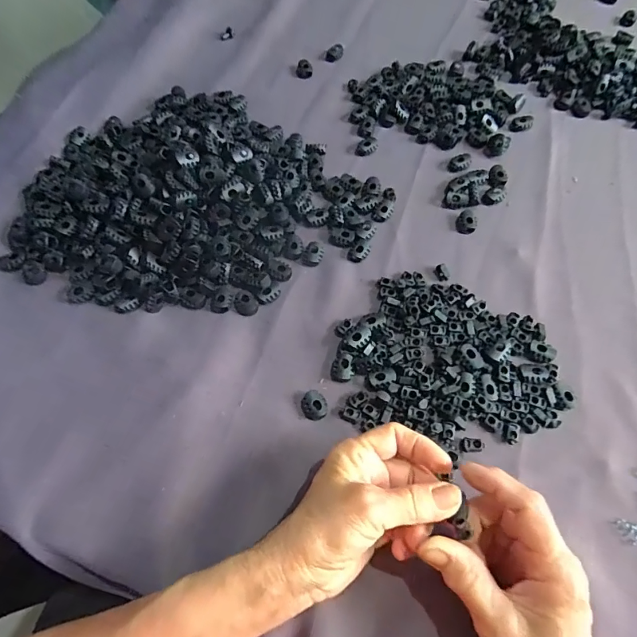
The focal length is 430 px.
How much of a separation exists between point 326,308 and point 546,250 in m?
0.21

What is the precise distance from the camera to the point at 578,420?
328 mm

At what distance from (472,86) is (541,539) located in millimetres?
453

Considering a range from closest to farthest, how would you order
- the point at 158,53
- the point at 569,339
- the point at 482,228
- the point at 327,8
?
the point at 569,339
the point at 482,228
the point at 158,53
the point at 327,8

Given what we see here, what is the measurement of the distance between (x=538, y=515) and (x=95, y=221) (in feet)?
1.27

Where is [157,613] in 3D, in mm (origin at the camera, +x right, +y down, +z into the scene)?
(-85, 155, 224)

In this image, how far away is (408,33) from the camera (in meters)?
0.54

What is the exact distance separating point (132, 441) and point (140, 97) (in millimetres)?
388

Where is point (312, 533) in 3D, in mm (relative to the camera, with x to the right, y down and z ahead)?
(-3, 116, 230)

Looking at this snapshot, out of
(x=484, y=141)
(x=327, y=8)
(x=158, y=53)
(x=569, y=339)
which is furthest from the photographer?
(x=327, y=8)

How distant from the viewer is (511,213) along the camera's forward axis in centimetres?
41.9

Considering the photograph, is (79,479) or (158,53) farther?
(158,53)

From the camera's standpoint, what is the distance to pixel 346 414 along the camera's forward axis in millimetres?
325

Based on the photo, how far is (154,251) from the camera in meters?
0.37

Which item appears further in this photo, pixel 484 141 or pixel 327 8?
pixel 327 8

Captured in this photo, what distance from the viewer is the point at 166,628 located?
0.22 metres

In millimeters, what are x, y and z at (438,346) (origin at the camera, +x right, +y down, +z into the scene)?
(98, 23, 350)

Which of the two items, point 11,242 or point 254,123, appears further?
point 254,123

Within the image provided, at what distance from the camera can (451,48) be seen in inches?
20.66

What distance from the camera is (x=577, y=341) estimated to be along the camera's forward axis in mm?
357

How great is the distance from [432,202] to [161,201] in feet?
0.83

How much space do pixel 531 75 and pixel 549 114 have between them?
0.06m

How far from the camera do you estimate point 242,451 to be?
0.31 m
